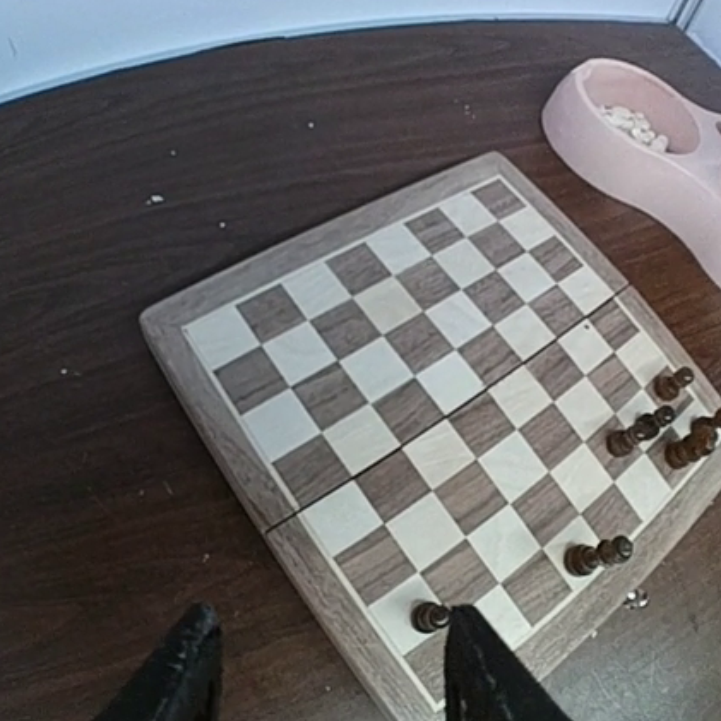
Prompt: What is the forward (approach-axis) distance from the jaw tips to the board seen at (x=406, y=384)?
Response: I'd say 211mm.

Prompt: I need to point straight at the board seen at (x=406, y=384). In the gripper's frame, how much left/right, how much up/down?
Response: Move the gripper 39mm right and 67mm down.

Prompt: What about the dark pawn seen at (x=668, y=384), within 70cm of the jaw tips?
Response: yes

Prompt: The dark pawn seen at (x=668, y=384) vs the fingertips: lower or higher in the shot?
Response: In the shot, the dark pawn seen at (x=668, y=384) appears higher than the fingertips.

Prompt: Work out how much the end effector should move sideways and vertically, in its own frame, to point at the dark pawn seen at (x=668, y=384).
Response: You'd move 207mm right and 72mm down.

